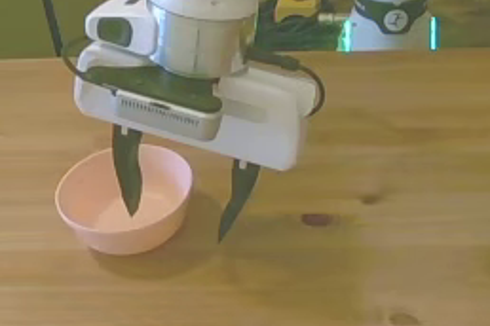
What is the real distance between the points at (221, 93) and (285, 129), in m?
0.060
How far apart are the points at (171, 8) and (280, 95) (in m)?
0.108
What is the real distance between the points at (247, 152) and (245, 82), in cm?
6.3
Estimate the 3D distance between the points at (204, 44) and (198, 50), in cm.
0.6
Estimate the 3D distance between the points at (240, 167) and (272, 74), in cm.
9.0
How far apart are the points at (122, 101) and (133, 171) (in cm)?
7.2
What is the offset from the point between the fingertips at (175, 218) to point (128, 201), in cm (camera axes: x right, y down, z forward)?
-4.2, -1.7, -0.8
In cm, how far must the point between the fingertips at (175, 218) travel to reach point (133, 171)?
6.2
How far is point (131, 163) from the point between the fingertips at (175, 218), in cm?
6.9
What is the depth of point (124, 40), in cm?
58.7
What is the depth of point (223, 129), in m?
0.616
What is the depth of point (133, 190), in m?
0.679
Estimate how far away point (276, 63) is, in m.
0.593
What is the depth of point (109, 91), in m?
0.631
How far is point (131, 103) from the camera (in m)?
0.630
